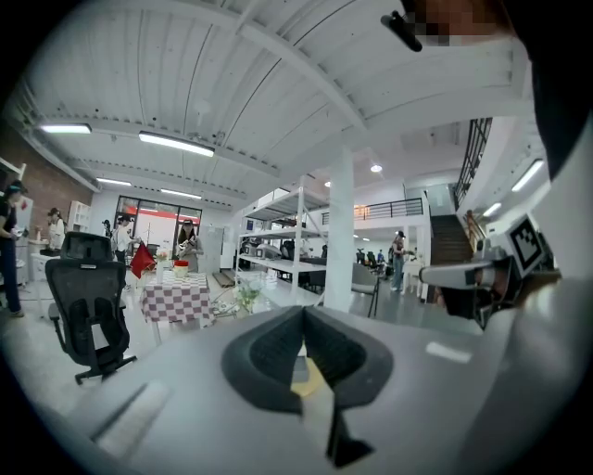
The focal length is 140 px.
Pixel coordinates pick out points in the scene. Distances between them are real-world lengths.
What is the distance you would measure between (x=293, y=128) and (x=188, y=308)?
2.554 m

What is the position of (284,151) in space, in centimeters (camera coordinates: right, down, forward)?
(-26.2, -150.8, 224.9)

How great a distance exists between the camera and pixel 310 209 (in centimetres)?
213.7

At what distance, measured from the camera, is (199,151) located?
5.288 ft

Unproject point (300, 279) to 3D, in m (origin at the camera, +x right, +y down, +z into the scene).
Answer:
(0.019, 0.811, 2.539)

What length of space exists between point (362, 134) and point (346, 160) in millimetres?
395

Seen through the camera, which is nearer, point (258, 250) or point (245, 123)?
point (245, 123)

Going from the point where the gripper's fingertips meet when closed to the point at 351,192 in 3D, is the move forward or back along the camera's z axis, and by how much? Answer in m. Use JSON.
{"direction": "forward", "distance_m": 1.538}

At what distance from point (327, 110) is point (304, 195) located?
1140mm

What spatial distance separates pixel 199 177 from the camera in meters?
3.089

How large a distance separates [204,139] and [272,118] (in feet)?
4.177

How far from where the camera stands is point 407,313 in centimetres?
176.3

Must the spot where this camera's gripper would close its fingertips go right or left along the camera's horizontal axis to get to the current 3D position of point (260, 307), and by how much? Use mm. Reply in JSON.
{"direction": "left", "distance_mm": 685}

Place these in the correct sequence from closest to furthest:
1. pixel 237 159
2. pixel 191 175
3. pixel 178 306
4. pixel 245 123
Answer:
pixel 178 306 < pixel 245 123 < pixel 237 159 < pixel 191 175

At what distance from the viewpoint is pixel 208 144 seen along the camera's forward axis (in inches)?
73.88

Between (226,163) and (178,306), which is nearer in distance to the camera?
(178,306)

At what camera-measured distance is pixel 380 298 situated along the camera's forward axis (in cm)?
258.9

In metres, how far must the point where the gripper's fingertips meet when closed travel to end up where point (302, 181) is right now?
1.476

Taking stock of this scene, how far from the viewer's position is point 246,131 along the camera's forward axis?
1.743 m

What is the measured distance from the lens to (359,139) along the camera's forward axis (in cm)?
148.0

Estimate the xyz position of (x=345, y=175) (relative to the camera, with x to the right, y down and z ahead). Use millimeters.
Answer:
(560, -748, 1595)

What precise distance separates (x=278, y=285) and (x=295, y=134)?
239.0 cm

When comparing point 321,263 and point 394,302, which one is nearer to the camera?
point 321,263

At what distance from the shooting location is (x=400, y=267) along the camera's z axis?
3.096m

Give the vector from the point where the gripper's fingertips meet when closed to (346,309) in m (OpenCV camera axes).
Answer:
(0.555, 0.816, 1.392)

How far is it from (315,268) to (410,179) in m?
7.486

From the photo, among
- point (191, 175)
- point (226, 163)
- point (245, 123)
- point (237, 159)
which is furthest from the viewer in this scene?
point (191, 175)
